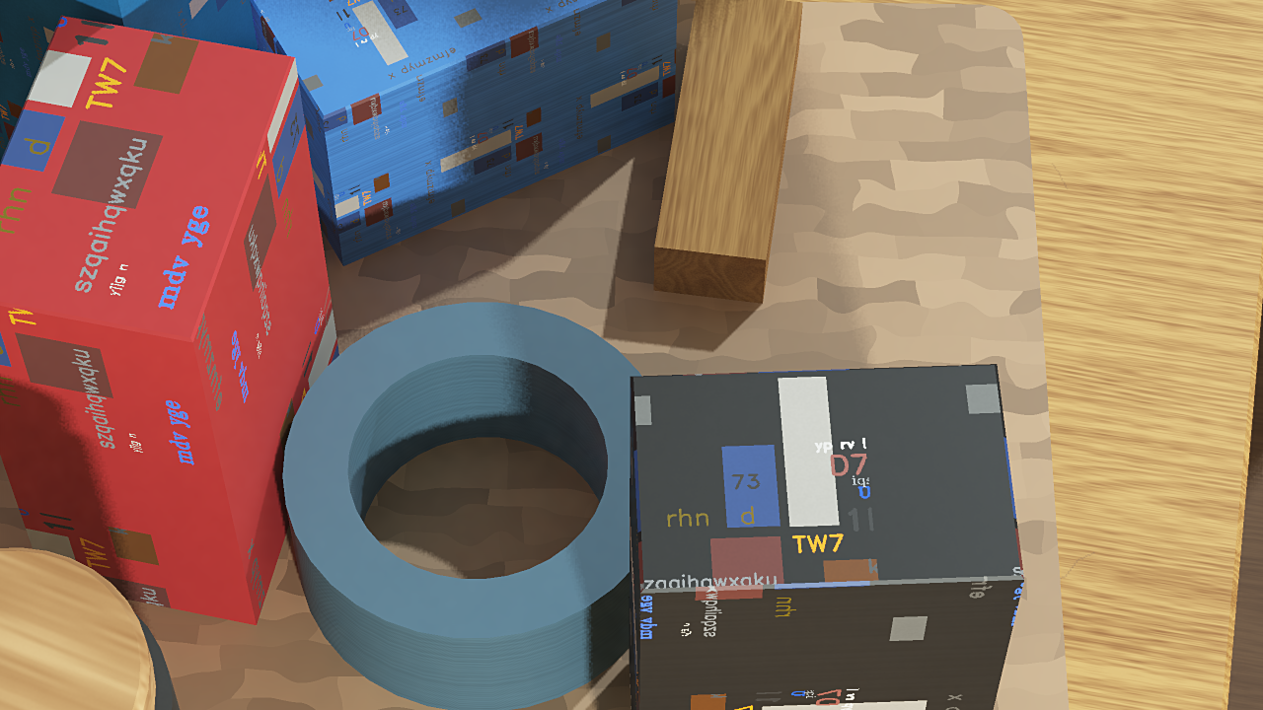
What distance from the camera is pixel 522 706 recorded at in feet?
2.90

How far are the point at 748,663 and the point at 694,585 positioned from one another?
0.142ft

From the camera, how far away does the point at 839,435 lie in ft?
2.46

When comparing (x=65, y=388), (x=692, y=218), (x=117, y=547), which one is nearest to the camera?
(x=65, y=388)

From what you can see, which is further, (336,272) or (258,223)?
(336,272)

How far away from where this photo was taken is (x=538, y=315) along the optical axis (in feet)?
2.96

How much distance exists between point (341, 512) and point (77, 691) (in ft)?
0.52

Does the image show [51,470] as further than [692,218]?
No

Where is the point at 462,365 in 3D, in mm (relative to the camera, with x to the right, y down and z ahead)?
(-51, 3, 899)

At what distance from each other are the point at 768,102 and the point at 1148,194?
0.425 feet

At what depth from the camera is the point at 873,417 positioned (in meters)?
0.75

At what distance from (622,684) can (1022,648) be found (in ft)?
0.40

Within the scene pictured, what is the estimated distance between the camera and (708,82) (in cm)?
97.9

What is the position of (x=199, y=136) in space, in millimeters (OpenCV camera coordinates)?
(-115, -58, 801)

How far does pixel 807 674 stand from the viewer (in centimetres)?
76.6

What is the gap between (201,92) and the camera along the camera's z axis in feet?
2.65

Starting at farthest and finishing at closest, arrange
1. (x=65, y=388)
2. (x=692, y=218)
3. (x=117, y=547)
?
1. (x=692, y=218)
2. (x=117, y=547)
3. (x=65, y=388)

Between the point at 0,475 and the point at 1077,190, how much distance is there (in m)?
0.36

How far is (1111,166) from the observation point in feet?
3.26

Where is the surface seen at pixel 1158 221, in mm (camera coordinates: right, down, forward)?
(173, -44, 981)

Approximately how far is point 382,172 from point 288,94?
0.12 meters

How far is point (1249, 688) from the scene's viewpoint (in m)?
1.91
